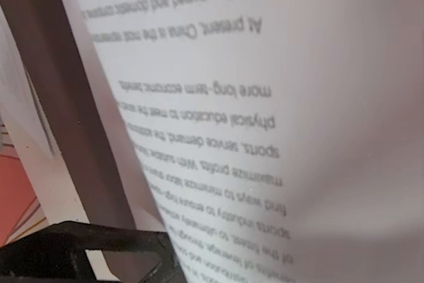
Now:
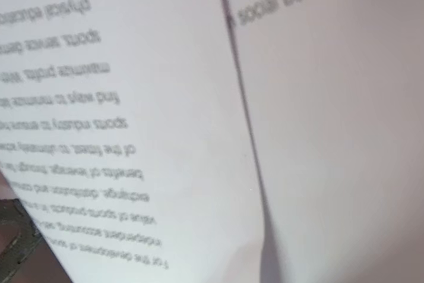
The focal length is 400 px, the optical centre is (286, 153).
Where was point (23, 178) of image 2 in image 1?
[174, 212]
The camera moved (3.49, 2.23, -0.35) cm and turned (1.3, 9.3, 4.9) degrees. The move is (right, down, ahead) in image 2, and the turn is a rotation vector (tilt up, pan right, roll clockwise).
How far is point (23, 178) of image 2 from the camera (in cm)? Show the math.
Same point in image 1: (174, 212)
Lens distortion: small
Corrected for the turn = (174, 212) rotated by (-1.3, -9.3, -4.9) degrees = (106, 238)
Parallax in x = 106 - 23 = 83 px
Pixels from centre = 106 - 286 = -180 px
Depth = (focal length × move right - pixels from centre × move ahead) / parallax = (400 × 3.49 - (-180) × (-0.35)) / 83 = (1396 - 63) / 83 = 1333 / 83 = 16.1 cm
